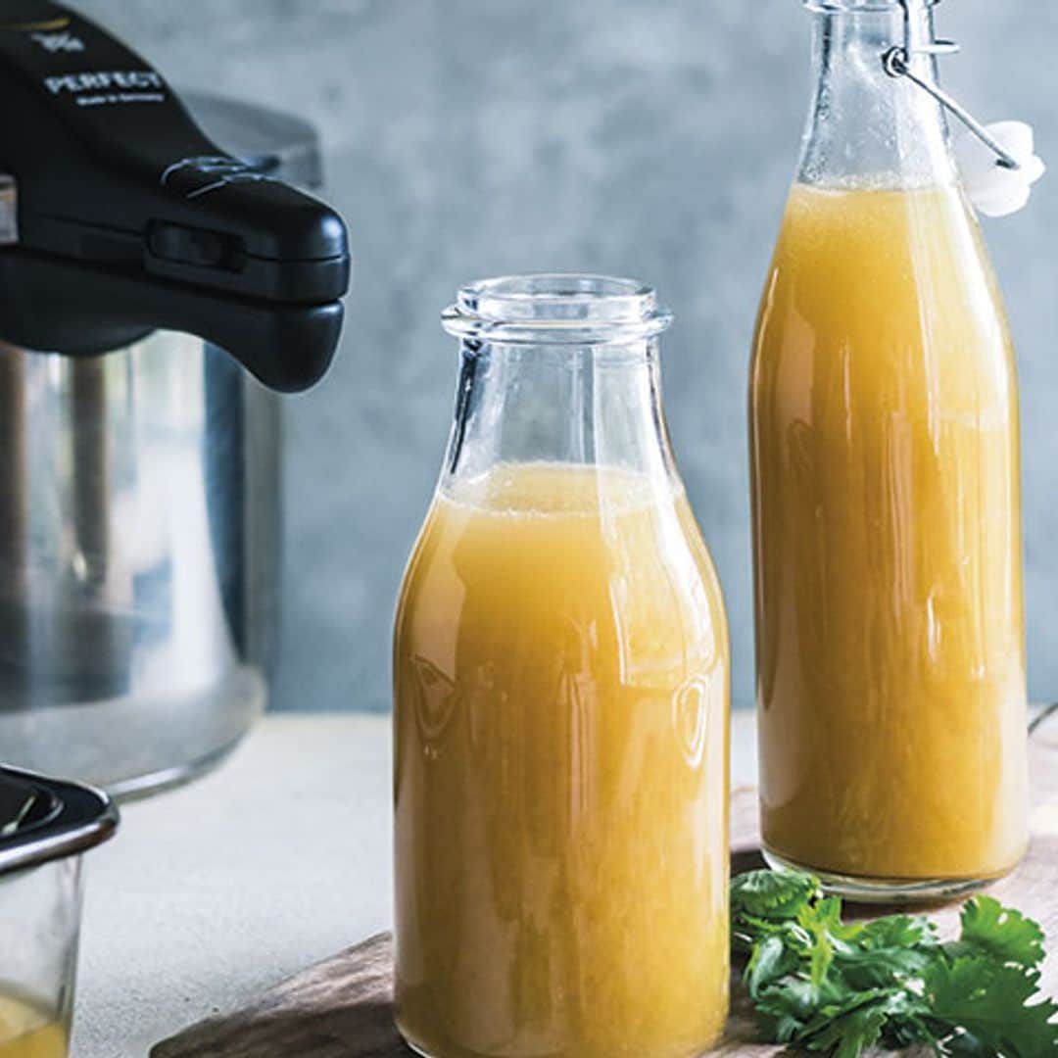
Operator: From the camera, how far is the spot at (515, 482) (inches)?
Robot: 36.3 in
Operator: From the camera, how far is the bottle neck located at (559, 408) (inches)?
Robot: 36.2 in
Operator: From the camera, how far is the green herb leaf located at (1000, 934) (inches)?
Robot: 38.7 in
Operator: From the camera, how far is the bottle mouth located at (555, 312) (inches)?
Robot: 36.3 in
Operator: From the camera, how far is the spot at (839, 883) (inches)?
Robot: 41.7 in
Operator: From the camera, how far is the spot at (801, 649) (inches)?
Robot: 41.1 in
